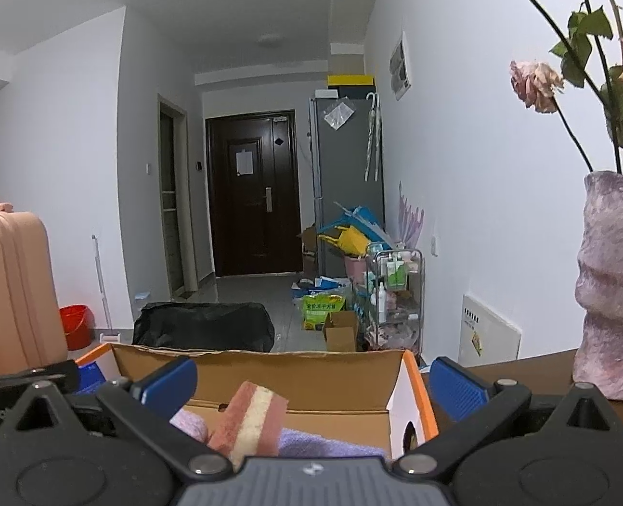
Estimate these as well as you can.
- What's the straight distance from pixel 396,244 over to pixel 564,453 in m? Number only.
= 2.12
- which one closer to camera, pixel 564,453 or pixel 396,244?
= pixel 564,453
- how far pixel 485,268 from pixel 43,213
[m] Number only.
= 3.08
- Between pixel 339,45 and pixel 180,277, how far is it in m? Number only.
= 3.00
- When you look at this picture and think about how far things are from the camera, which would you say is nearer, pixel 339,45 or pixel 180,277?
= pixel 339,45
- Estimate the camera's range to pixel 187,194. [m] Number only.
= 3.82
